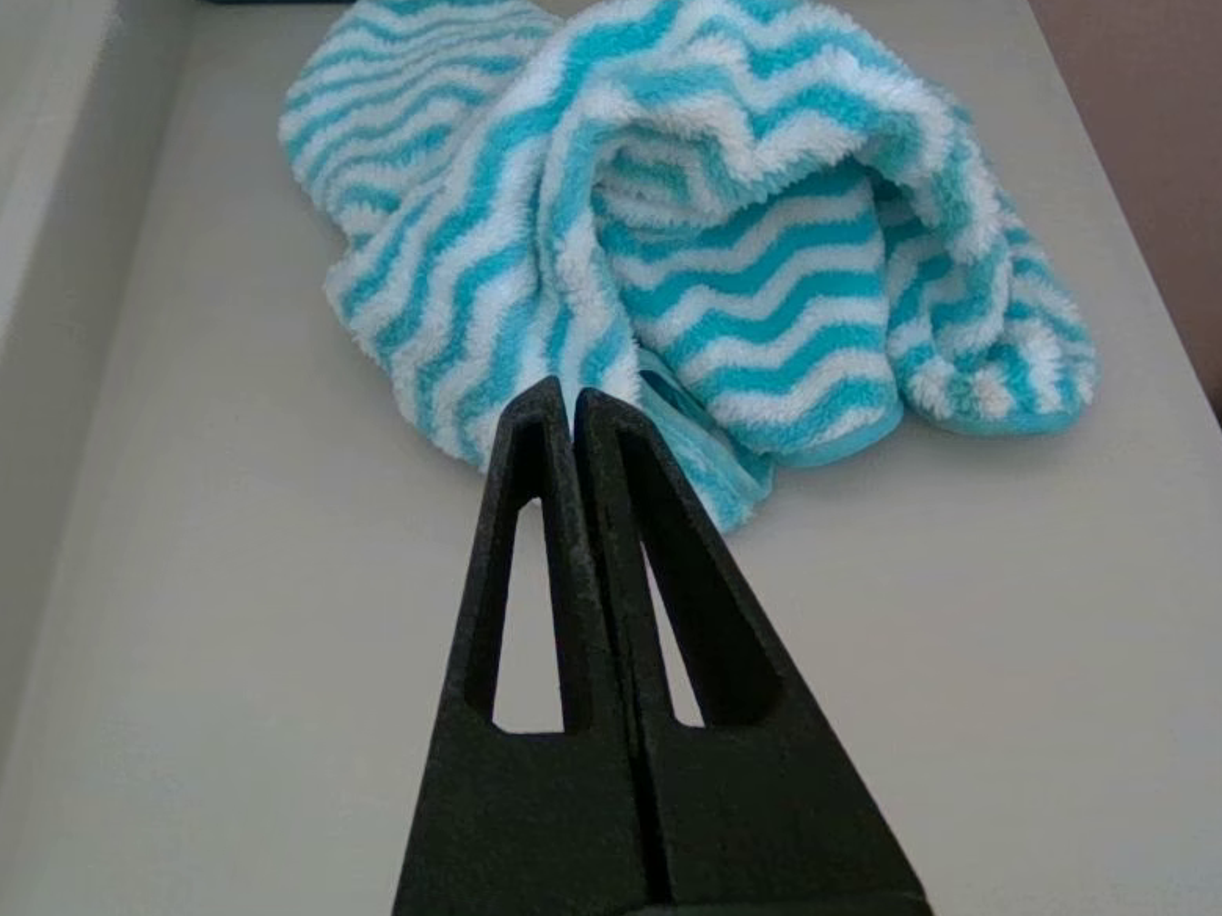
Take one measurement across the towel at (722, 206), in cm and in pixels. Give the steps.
True size ~ 18.1 cm
Edge pixels: (344, 323), (972, 130)
Size in pixels = sqrt((972 - 344)**2 + (323 - 130)**2) = 657 px
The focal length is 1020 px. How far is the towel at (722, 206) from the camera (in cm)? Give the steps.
Distance = focal length * true size / size in pixels = 1020 * 18.1 / 657 = 28.1 cm
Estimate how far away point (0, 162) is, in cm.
38.8
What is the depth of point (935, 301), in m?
0.302
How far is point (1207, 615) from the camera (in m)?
0.289
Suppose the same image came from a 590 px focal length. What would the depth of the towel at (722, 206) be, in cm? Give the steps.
Distance = focal length * true size / size in pixels = 590 * 18.1 / 657 = 16.3 cm
